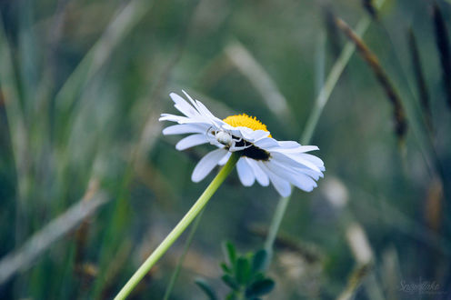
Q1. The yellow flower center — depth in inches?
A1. about 6.6 inches

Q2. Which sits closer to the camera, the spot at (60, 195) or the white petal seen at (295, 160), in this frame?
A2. the white petal seen at (295, 160)

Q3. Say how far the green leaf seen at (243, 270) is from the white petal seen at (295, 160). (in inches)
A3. about 1.7 inches

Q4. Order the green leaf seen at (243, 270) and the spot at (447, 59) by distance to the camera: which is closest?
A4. the green leaf seen at (243, 270)

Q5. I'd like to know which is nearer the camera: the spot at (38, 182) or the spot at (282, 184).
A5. the spot at (282, 184)

